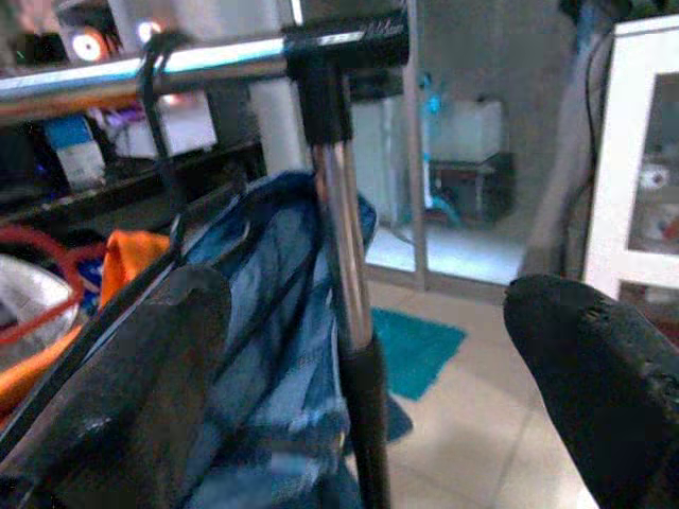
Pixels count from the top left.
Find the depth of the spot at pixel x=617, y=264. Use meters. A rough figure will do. Maybe 0.79 m.
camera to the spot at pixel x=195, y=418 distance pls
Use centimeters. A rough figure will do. Around 8 cm.
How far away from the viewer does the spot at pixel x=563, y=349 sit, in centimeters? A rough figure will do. The spot at pixel x=563, y=349 sits about 8 cm away.
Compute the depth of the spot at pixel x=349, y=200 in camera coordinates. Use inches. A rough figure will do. Its depth is about 9 in.
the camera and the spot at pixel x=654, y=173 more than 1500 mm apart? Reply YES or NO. NO.
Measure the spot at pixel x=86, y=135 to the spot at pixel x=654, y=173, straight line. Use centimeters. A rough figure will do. About 128 cm.
